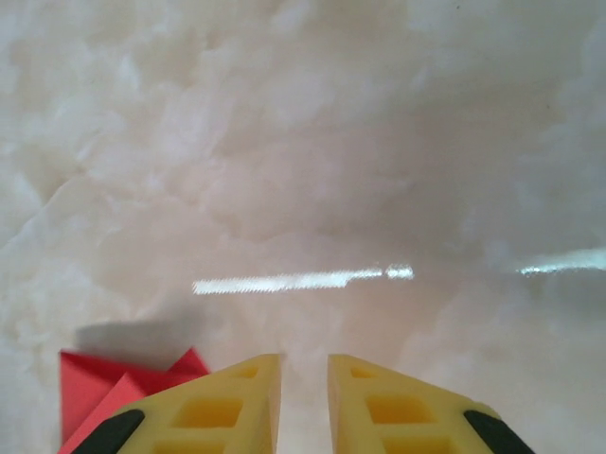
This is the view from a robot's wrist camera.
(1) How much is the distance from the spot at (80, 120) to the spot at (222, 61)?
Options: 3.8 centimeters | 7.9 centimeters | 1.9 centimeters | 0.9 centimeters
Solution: 7.9 centimeters
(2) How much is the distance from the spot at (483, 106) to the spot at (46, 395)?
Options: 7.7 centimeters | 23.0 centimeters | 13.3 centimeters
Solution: 23.0 centimeters
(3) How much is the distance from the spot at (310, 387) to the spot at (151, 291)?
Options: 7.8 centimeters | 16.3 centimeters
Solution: 7.8 centimeters
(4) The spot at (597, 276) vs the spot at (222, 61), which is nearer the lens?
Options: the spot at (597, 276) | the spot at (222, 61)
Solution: the spot at (597, 276)
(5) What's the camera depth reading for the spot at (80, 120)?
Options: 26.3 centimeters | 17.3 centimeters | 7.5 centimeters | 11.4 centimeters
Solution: 17.3 centimeters
